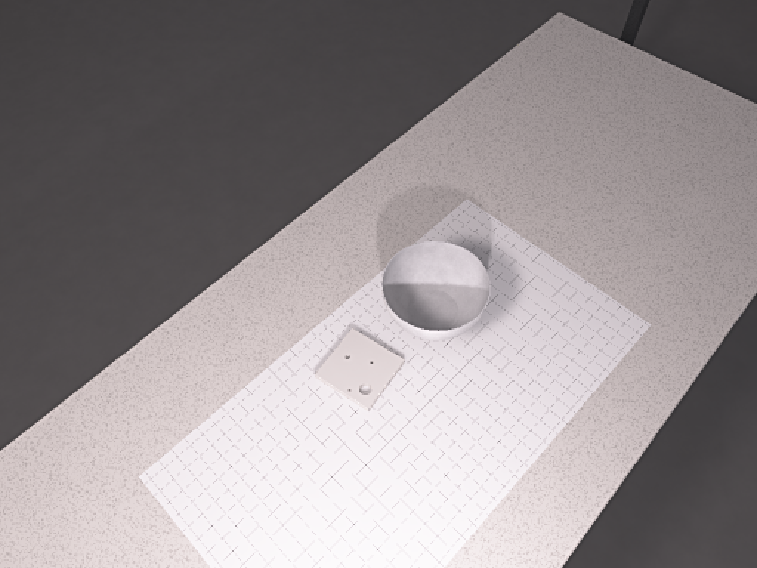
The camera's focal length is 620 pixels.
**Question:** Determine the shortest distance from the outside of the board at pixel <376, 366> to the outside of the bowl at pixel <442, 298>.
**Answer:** 0.037 meters

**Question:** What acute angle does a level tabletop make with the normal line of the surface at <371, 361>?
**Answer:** 90 deg

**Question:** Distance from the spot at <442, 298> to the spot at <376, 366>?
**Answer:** 0.157 meters

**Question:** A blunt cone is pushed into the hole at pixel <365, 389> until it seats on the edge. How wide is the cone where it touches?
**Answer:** 0.018 meters

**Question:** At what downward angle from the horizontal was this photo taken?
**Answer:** 57 deg

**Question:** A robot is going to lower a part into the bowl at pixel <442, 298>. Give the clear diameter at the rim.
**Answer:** 0.153 meters

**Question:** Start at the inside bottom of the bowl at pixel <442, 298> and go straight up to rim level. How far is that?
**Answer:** 0.076 meters

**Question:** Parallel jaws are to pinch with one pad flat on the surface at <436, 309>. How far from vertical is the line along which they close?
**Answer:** 0 deg

